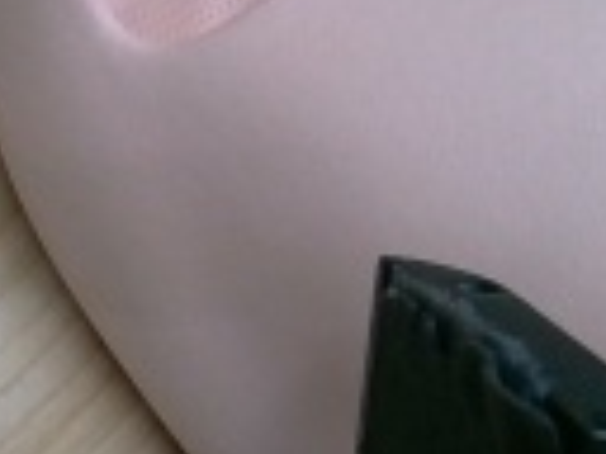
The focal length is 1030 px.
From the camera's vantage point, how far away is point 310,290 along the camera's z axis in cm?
14.0

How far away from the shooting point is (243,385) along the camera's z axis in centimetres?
14.7

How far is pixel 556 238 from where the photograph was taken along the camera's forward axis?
0.134 meters

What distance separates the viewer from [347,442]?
5.61 inches

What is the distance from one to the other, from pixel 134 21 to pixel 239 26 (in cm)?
2.6

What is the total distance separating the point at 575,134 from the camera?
5.45 inches

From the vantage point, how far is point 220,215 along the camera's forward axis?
0.142m

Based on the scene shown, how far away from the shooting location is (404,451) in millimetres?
100

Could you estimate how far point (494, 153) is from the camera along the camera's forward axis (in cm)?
13.8

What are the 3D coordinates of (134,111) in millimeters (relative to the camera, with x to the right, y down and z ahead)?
(-23, -16, 143)

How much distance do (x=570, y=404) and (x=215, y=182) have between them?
7.0 cm

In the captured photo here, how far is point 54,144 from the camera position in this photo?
0.148m

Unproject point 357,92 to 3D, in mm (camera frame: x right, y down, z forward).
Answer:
(6, -17, 141)

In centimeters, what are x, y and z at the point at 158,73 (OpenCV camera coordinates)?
(-2.0, -2.1, 14.2)
